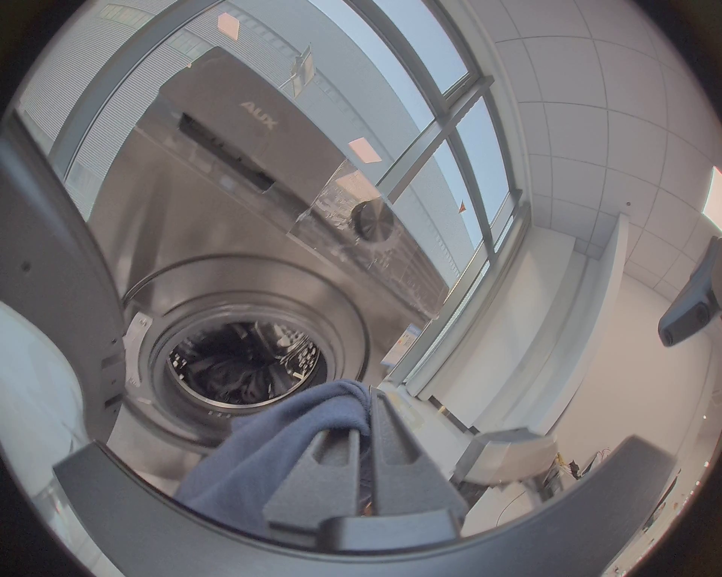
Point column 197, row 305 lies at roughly 19.1 centimetres from the camera.
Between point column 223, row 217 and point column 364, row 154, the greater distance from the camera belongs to point column 364, row 154.
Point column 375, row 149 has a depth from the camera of 98.3 centimetres.
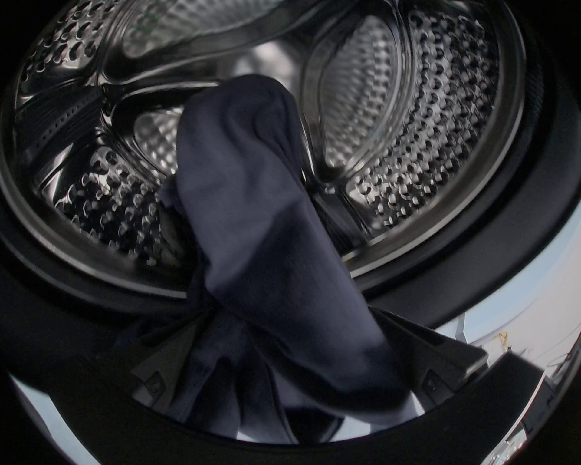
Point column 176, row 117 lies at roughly 15.7 centimetres from the camera.
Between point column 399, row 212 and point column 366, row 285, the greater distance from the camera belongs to point column 399, row 212.
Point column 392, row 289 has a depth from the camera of 11.9 centimetres.
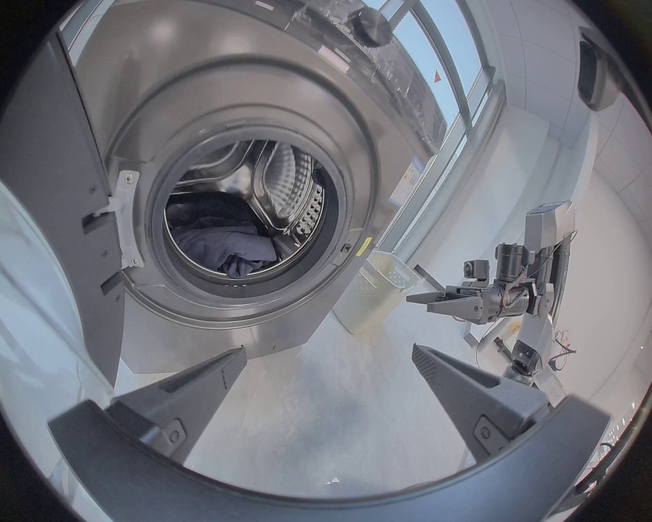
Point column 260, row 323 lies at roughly 39.7 centimetres from the camera.
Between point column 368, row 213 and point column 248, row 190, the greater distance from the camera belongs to point column 248, row 190.
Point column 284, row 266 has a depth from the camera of 41.2 centimetres.
